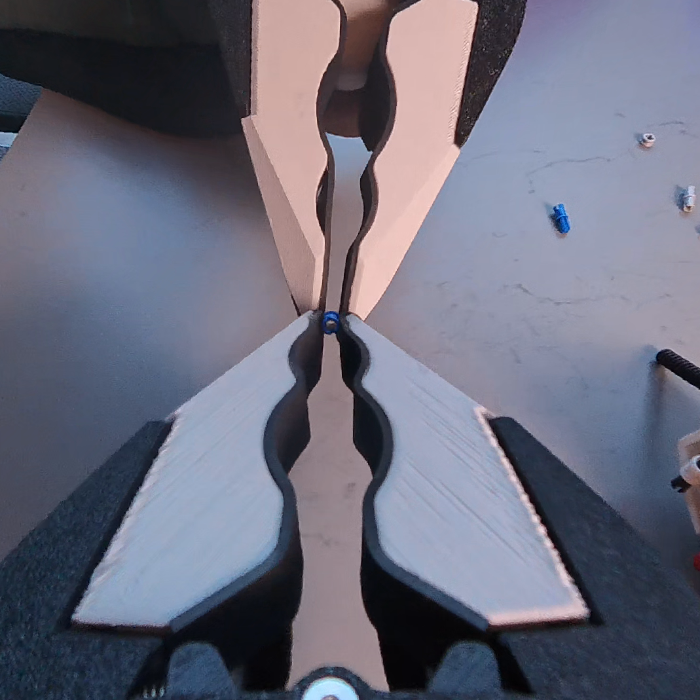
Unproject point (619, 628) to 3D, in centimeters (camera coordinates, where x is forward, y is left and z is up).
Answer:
(6.3, -3.2, -3.3)

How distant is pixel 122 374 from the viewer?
0.697 ft

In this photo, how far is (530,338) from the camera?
0.792 feet

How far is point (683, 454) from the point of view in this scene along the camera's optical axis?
0.617 feet

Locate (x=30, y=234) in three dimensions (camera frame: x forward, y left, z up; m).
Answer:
(0.244, 0.149, 0.054)

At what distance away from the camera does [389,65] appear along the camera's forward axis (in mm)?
153

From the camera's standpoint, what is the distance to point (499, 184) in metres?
0.291

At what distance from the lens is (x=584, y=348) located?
0.241 metres

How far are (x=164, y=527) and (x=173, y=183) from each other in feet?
0.764

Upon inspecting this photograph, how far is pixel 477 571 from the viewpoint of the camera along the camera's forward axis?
0.225 ft

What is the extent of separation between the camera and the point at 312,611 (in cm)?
17.5

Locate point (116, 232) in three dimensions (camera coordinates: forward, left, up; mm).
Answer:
(250, 111, 55)

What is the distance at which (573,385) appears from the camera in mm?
231
